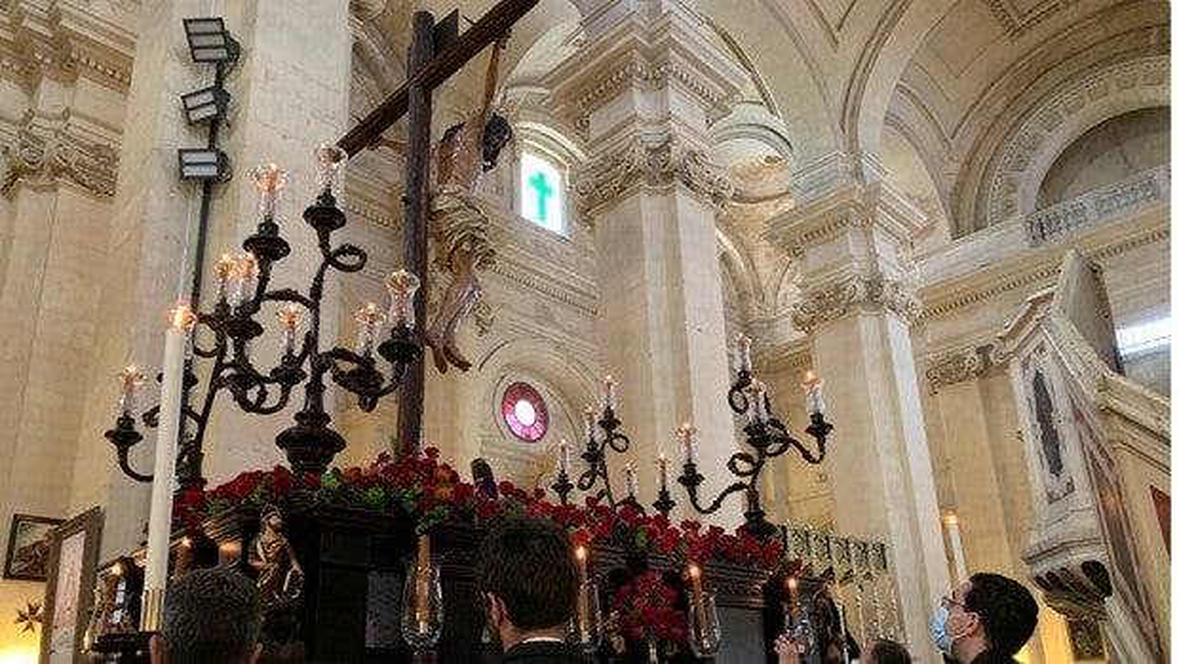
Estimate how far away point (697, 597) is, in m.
4.199
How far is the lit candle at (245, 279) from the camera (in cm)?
377.9
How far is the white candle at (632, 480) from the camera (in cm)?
668.6
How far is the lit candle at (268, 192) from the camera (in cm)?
379.9
